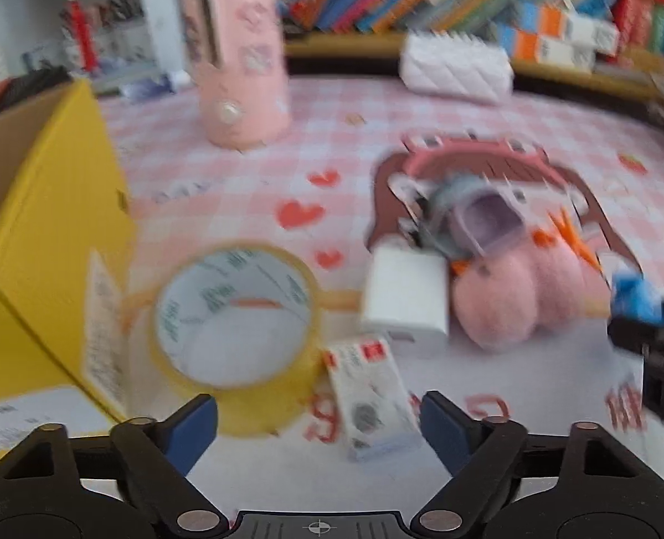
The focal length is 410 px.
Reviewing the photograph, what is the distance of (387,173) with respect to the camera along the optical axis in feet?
1.05

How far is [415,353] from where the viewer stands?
0.663ft

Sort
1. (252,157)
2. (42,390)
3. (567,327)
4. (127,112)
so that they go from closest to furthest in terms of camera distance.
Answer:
(42,390), (567,327), (252,157), (127,112)

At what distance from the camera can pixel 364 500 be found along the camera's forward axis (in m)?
0.15

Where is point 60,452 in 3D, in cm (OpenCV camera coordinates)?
(-6.0, 3.9, 7.0)

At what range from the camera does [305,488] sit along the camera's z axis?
0.523 ft

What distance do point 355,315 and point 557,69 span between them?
46.3 centimetres

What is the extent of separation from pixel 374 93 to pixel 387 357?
35.2cm

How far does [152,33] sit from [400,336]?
516 mm

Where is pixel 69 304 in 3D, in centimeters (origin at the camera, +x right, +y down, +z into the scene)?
(-11.2, 1.3, 15.1)

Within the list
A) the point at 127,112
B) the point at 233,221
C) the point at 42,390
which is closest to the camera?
the point at 42,390

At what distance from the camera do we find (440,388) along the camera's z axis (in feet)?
0.63

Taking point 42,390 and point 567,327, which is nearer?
point 42,390

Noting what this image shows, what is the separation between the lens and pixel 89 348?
0.523 feet

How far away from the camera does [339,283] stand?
9.50 inches

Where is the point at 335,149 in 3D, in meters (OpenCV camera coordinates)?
(0.003, -0.105, 0.351)

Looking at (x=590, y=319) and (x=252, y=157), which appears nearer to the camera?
(x=590, y=319)

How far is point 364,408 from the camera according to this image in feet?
0.56

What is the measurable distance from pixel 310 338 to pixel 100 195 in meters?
0.17

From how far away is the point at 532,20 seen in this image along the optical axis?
0.41m

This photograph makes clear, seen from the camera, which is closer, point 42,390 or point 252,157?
point 42,390

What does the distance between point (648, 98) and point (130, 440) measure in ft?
2.20

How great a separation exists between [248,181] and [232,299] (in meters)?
0.13
